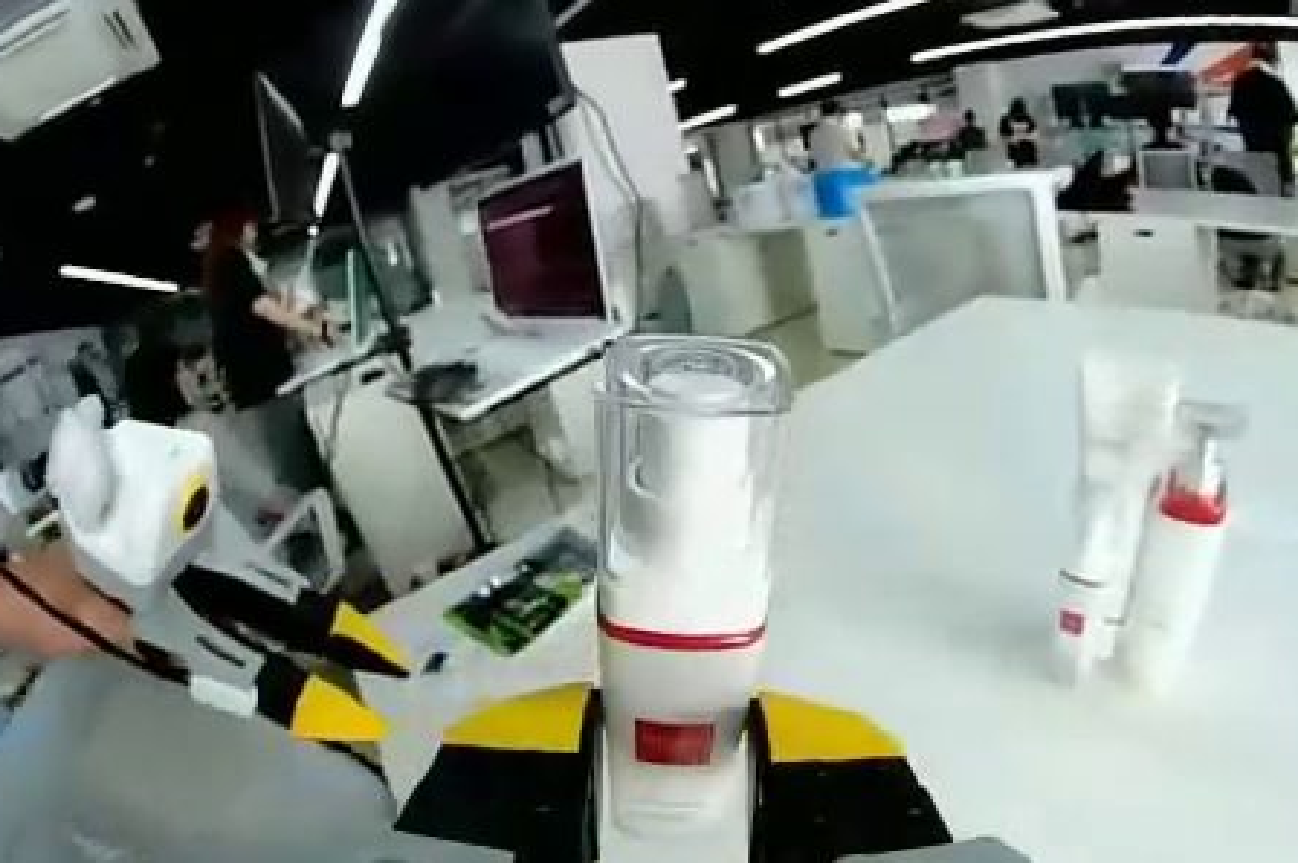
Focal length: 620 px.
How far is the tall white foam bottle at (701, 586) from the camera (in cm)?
10.2
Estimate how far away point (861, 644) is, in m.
0.367
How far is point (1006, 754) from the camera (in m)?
0.251
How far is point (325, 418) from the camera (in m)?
1.654
